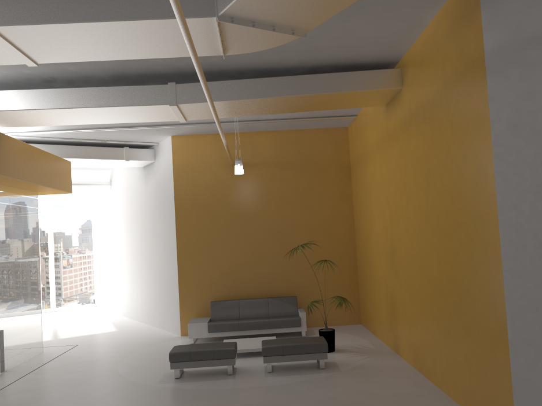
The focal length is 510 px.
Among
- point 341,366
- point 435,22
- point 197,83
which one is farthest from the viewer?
point 341,366

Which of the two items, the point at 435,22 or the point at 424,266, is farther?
the point at 424,266

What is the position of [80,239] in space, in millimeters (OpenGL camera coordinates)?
(-6722, -1298, -18158)

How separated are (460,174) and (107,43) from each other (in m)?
3.92

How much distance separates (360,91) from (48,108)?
14.5 feet

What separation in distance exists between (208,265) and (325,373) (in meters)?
4.67

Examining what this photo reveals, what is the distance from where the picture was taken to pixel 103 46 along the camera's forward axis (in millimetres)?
5325

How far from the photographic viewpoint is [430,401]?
602 cm

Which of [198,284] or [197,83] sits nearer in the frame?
[197,83]

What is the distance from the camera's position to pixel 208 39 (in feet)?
17.3

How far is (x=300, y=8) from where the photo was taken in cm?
471

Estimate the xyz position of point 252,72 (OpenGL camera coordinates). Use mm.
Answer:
(-268, 1930, -7590)

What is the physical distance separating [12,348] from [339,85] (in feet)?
23.9

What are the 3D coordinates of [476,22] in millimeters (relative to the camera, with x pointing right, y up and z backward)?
(1961, 1728, -4906)

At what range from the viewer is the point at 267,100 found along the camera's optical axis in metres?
7.51

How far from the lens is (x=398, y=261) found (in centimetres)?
810

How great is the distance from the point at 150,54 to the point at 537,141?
394 centimetres

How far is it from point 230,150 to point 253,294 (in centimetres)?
329

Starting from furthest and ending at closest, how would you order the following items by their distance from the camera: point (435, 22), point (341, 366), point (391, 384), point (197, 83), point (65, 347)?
1. point (65, 347)
2. point (341, 366)
3. point (197, 83)
4. point (391, 384)
5. point (435, 22)

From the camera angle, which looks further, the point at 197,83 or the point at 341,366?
the point at 341,366

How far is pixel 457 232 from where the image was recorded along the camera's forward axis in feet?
18.5

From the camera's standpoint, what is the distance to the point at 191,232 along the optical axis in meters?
11.5

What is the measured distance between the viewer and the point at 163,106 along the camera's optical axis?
7.36 meters
